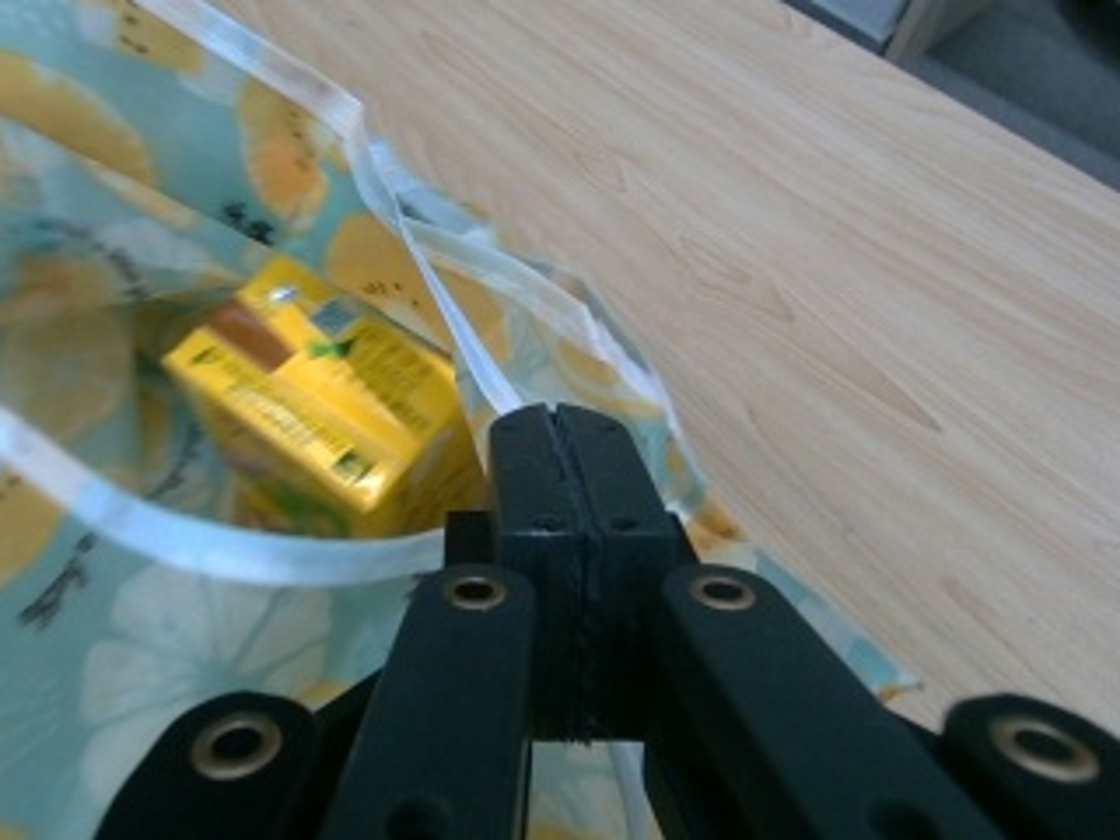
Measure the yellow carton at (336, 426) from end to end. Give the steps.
Physical size ≈ 7.0 cm
Opposite edges: (263, 269), (385, 533)
Size in the image = sqrt((385 - 263)^2 + (533 - 269)^2) = 291 px
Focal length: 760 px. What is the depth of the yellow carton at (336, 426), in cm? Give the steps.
Distance from the camera = focal length * physical size / size in the image = 760 * 7.0 / 291 = 18.3 cm
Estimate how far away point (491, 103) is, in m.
0.39
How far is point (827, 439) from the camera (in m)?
0.29
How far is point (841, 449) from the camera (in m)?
0.29
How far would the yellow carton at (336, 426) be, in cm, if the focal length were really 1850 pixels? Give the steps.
Distance from the camera = focal length * physical size / size in the image = 1850 * 7.0 / 291 = 44.5 cm
